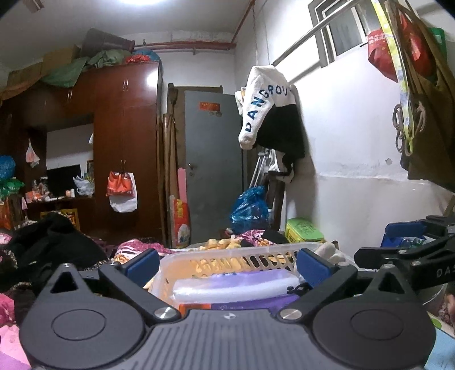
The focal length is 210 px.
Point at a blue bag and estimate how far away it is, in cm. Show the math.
Position in the image: (250, 213)
Opposite edges: (231, 213), (267, 206)
Span in the image = √((267 - 231)² + (213 - 206)²) = 37 px
Physical span ≈ 29.8 cm
Depth = focal length × physical span / span in the image = 210 × 29.8 / 37 = 169.1 cm
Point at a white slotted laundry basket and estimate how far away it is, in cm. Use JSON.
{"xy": [184, 265], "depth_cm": 31.9}
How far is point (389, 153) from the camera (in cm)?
70.9
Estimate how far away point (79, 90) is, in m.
1.867
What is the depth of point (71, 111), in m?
1.896
